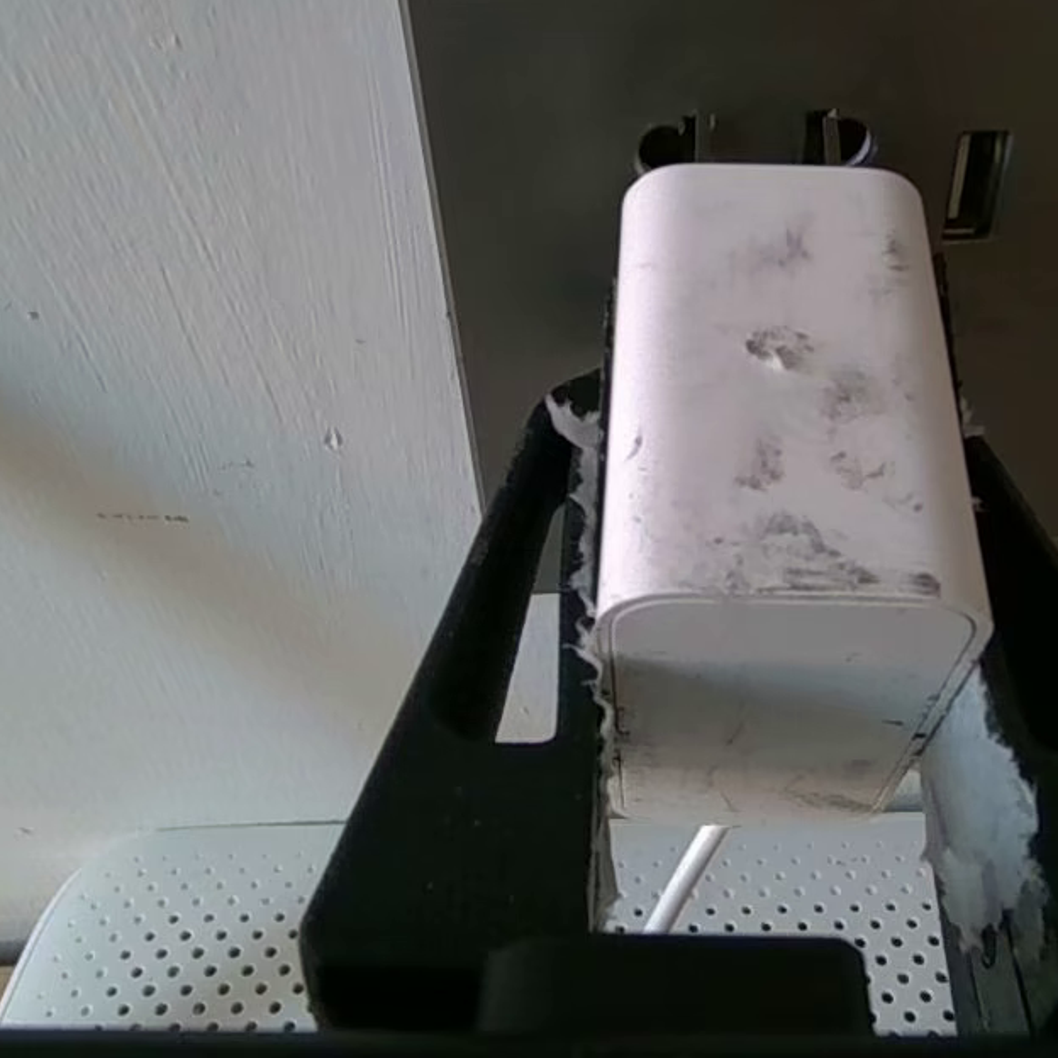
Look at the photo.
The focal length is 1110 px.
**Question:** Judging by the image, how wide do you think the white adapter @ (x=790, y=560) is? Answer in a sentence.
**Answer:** For the white adapter @ (x=790, y=560), the width is 29 mm.

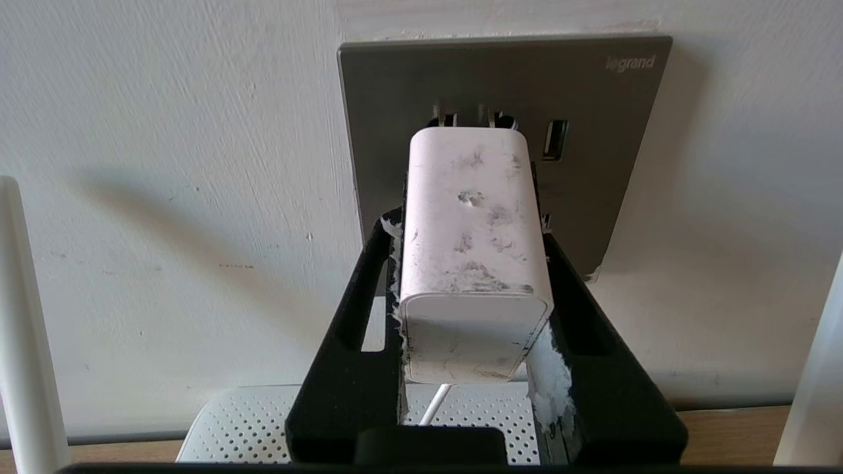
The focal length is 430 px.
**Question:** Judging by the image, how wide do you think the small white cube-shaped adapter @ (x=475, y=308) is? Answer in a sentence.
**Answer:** For the small white cube-shaped adapter @ (x=475, y=308), the width is 29 mm.

